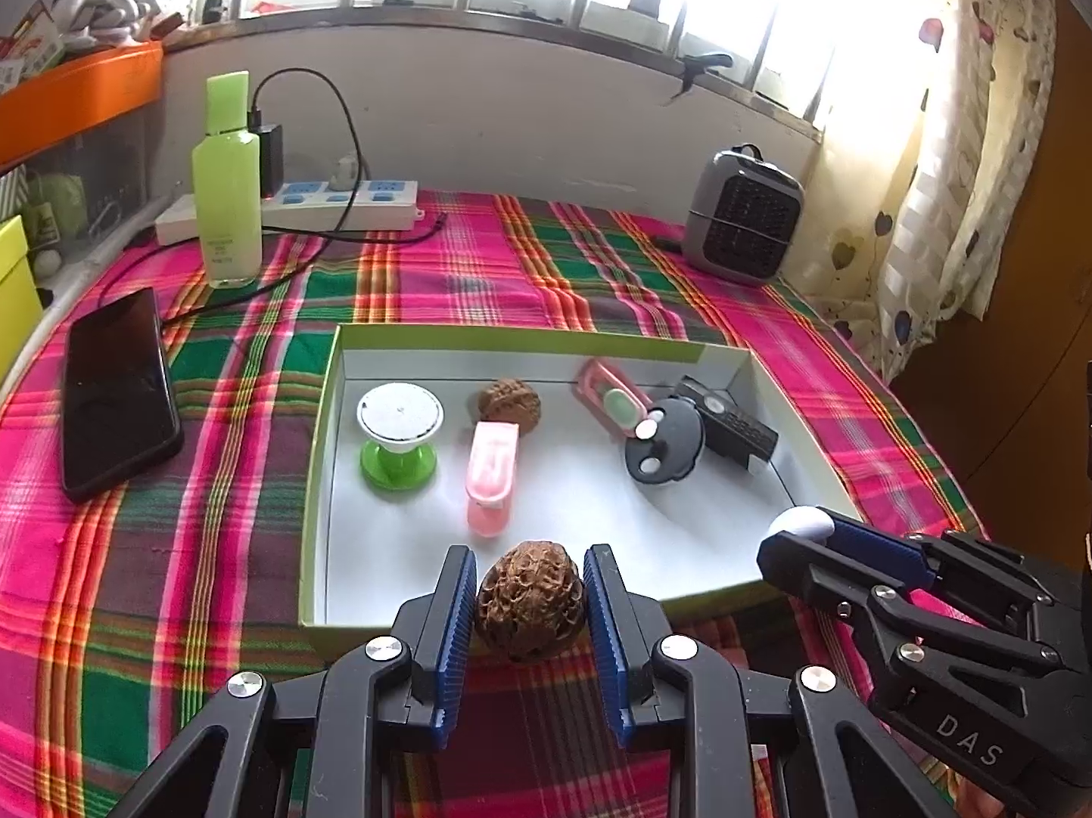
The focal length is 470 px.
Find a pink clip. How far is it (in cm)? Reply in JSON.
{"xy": [492, 473], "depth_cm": 17.7}
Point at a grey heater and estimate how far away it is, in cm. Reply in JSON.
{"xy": [745, 218], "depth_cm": 38.2}
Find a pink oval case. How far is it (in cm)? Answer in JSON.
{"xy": [608, 401], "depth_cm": 23.1}
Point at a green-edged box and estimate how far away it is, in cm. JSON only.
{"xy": [320, 460], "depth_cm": 16.1}
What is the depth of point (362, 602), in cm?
15.4
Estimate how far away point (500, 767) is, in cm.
12.5
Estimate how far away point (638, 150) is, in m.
0.53
